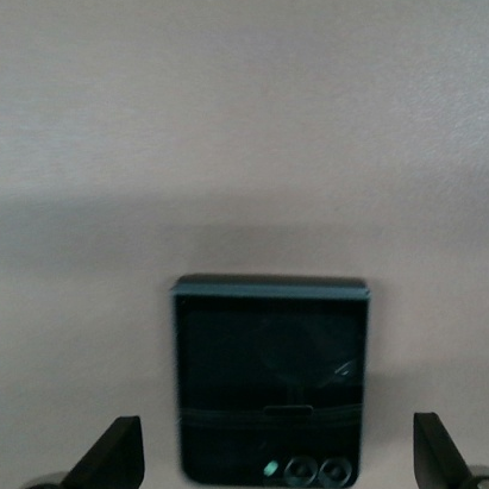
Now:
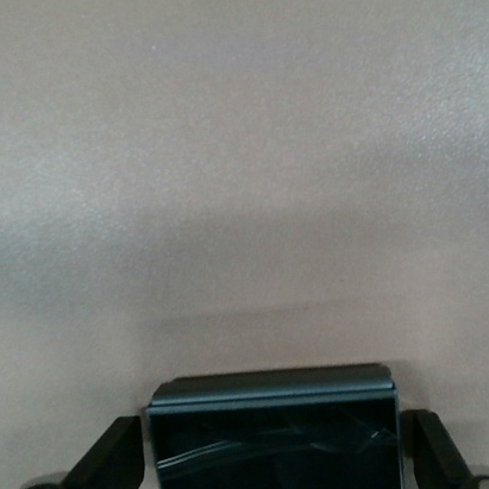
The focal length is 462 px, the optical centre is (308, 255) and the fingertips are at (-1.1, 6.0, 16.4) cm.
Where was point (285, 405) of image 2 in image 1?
[282, 297]
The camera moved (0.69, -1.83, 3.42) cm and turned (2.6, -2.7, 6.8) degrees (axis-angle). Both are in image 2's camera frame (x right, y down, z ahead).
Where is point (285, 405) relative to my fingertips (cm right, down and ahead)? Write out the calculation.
In image 1: (282, 297)
Lens distortion: small
With the camera's turn undone = (282, 297) rotated by (-2.6, 2.7, -6.8) degrees = (310, 320)
Parallax in y = 320 - 405 = -85 px
Pixels from centre = 320 - 255 = 65 px
Depth = (focal length · move down - pixels from centre · move ahead) / parallax = (462 · (-1.83) - 65 · 3.42) / (-85) = (-845.46 - 222.3) / (-85) = -1067.76 / (-85) = 12.6 cm
Right of the camera = (x - centre x) · depth / focal length = (285 - 308) · 12.6 / 462 = -0.6 cm
Down from the camera = (y - centre y) · depth / focal length = (405 - 255) · 12.6 / 462 = 4.1 cm
Offset = (right, down, depth) - fingertips = (-0.6, 4.1, 12.6) - (-1.1, 6.0, 16.4) = (0.5, -1.9, -3.8) cm
Between the fingers? no
